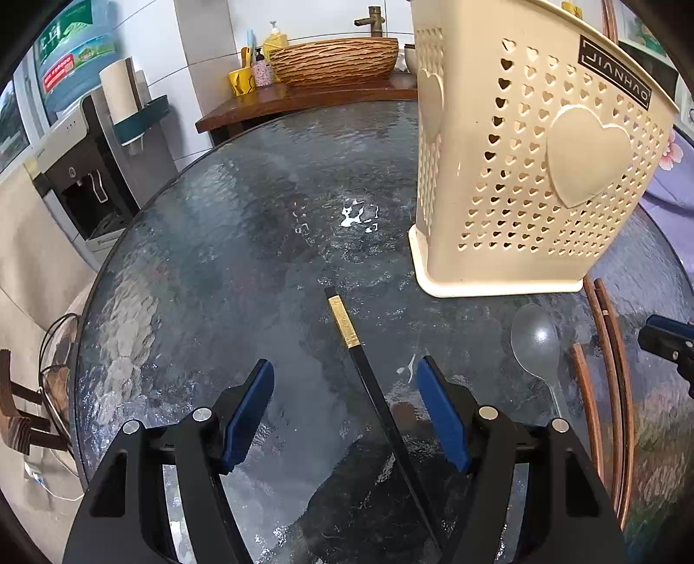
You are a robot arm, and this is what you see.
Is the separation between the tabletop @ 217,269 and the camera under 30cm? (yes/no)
yes
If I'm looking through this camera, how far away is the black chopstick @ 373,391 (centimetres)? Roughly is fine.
12cm
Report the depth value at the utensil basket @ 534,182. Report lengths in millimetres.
81mm
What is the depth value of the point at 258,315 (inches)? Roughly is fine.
6in
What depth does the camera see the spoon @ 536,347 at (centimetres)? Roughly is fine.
12cm
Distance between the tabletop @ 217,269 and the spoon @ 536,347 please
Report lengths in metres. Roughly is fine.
0.22m
